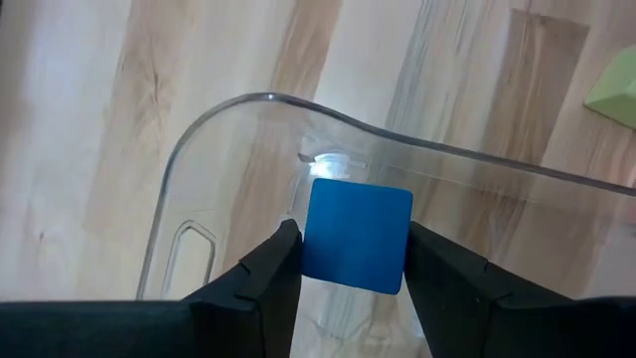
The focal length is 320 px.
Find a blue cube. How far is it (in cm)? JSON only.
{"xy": [357, 237], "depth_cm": 9.6}
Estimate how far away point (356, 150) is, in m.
0.19
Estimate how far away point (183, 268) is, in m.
0.22
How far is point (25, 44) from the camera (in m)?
0.23
